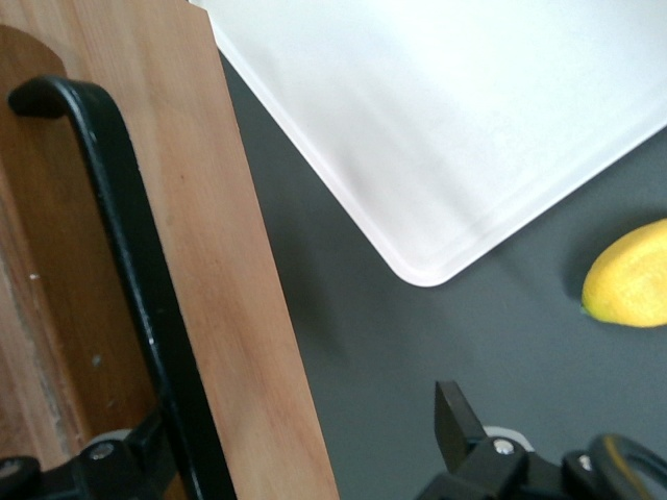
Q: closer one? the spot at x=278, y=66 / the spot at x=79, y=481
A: the spot at x=79, y=481
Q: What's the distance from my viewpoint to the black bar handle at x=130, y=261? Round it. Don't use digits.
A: eleven centimetres
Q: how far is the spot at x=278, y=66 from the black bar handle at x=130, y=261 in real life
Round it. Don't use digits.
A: thirty-one centimetres
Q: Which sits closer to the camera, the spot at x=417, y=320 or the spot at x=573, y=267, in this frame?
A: the spot at x=573, y=267
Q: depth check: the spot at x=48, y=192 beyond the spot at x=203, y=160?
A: no
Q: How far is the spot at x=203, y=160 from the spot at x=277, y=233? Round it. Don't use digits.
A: twenty-four centimetres
